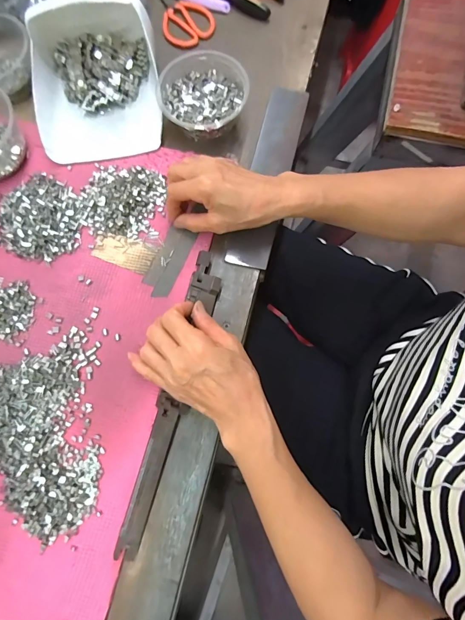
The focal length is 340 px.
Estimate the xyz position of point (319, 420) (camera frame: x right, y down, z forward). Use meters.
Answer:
(0.122, 0.156, 0.482)

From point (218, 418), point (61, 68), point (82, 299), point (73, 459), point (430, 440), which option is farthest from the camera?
point (61, 68)

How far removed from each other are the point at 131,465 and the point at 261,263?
257 mm

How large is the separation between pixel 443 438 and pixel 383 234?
215 mm

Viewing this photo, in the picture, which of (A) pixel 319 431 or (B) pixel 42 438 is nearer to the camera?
(B) pixel 42 438

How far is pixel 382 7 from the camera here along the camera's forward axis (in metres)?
0.883

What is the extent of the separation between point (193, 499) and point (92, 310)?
228 millimetres

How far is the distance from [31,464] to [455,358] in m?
0.405

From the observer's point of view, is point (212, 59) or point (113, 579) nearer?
point (113, 579)

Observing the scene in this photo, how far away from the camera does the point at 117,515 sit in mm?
332

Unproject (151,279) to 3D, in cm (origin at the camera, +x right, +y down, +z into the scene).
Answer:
(-9.4, -3.6, 38.4)

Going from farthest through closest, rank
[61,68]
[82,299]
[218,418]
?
1. [61,68]
2. [82,299]
3. [218,418]

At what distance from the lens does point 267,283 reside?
1.837ft

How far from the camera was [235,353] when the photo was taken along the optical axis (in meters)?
0.314

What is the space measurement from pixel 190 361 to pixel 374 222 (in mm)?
241

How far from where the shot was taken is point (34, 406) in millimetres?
350

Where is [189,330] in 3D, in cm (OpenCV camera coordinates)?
(-3.9, 1.8, 30.5)

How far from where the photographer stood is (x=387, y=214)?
345 mm

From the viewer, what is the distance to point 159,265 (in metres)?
0.388

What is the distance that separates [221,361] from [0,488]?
266mm

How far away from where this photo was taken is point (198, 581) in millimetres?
963

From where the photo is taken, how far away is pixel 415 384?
31.1 centimetres
